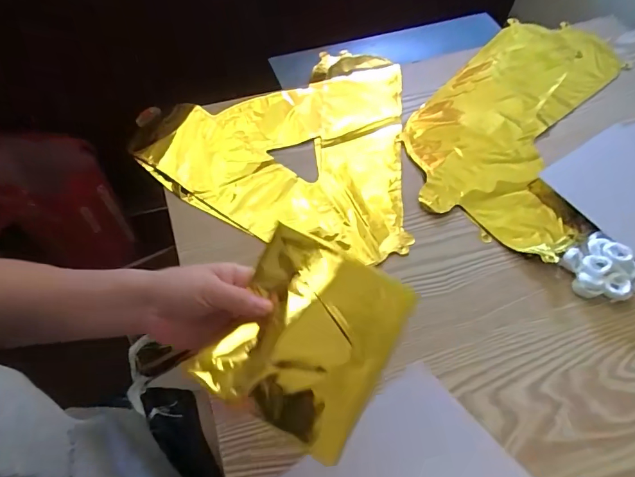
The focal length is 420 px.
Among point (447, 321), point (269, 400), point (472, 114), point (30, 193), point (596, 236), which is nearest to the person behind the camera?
point (269, 400)

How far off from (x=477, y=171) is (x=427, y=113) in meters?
0.110

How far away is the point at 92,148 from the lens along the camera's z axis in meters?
1.039

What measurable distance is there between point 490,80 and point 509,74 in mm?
33

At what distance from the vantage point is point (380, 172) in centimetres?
52.4

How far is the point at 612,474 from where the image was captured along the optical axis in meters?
0.374

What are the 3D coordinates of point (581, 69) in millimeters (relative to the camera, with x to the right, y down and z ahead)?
(409, -263, 660)

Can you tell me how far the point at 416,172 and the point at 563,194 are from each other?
0.605 ft

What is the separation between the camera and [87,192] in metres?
1.053

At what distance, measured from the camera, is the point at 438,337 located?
42.5 centimetres

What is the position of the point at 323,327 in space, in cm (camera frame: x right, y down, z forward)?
(0.4, 6.6, 30.9)

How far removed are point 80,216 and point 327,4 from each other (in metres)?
0.887

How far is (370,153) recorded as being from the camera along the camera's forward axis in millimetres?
538

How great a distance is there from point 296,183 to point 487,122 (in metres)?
0.283

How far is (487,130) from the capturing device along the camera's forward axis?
574 mm

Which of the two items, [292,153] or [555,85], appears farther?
[555,85]

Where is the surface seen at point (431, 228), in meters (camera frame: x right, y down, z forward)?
(0.133, -0.012, 0.493)

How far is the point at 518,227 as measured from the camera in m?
0.494

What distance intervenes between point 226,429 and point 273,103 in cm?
41.1

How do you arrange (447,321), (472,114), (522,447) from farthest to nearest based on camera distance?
(472,114)
(447,321)
(522,447)

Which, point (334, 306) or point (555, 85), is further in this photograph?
point (555, 85)

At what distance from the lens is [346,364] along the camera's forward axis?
0.302 m

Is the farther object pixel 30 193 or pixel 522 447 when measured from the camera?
pixel 30 193
